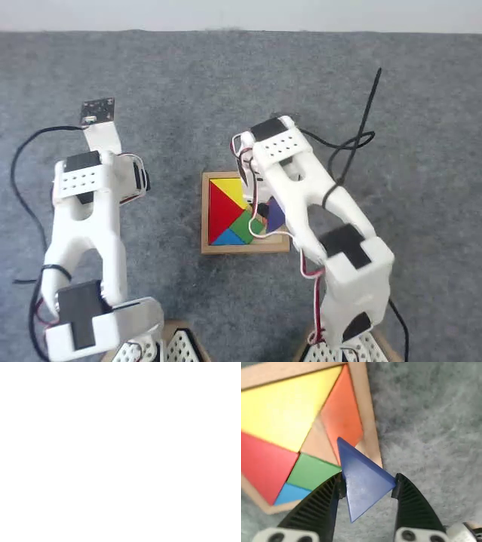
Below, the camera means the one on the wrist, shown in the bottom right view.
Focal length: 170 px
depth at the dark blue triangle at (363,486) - 115 millimetres
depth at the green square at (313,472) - 145 millimetres
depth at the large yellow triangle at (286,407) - 113 millimetres
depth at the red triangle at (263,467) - 138 millimetres
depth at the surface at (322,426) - 123 millimetres
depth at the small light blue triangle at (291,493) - 157 millimetres
